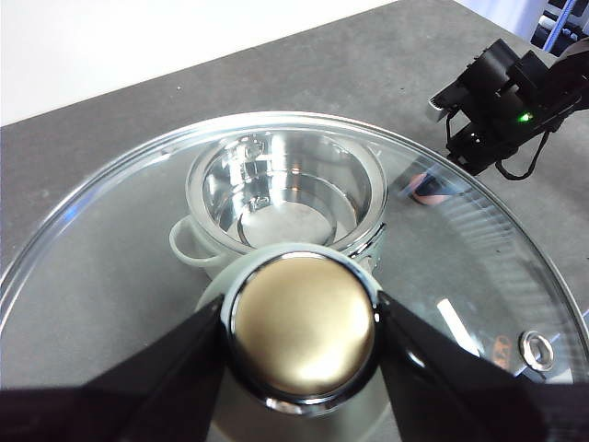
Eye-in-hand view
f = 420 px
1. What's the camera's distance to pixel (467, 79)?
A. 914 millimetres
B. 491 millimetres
B
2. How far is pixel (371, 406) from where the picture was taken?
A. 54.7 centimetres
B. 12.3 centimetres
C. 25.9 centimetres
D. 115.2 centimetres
B
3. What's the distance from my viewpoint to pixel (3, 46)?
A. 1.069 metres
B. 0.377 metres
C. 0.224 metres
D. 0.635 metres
D
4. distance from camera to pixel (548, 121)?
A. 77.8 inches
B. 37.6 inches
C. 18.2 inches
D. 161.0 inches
C
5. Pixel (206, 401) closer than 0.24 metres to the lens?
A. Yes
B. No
A
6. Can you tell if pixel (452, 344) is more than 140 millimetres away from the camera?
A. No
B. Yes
A
